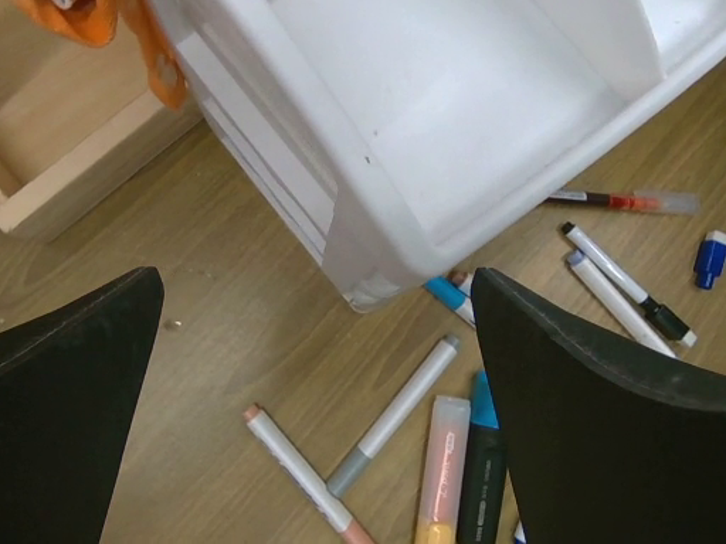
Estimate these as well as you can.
Suppose the frame were flipped horizontally; would the white pen located at (661, 316) then be rightward of the blue cap located at (481, 401)? -> no
Which way, leftward or rightward in the camera's view, must the pink-ended pen located at (260, 422) be slid to knock into the blue cap located at (481, 401)? -> rightward
Cropping in from just one edge, from which edge, bottom or top, would the white pen located at (661, 316) survive longer than the blue cap located at (481, 401)? -> bottom
If this photo were rotated 180 degrees, would the pink-ended pen located at (260, 422) end up to the left or right of the white pen located at (661, 316)? -> right
